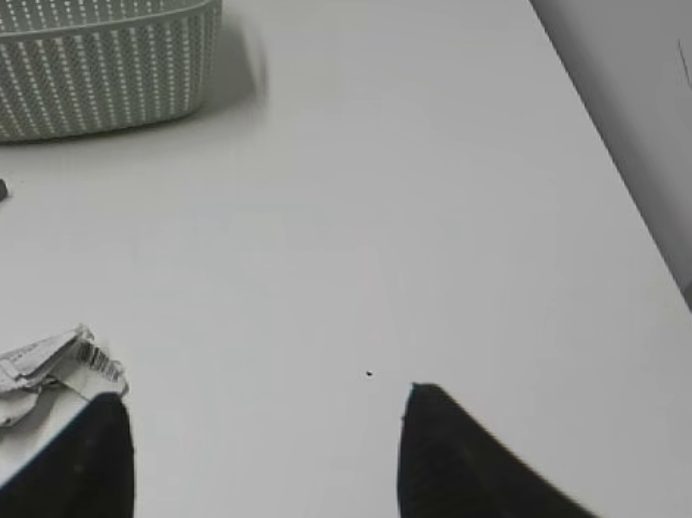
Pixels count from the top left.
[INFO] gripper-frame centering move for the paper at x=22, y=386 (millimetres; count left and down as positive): (118, 116)
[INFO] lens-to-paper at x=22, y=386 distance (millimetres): 358
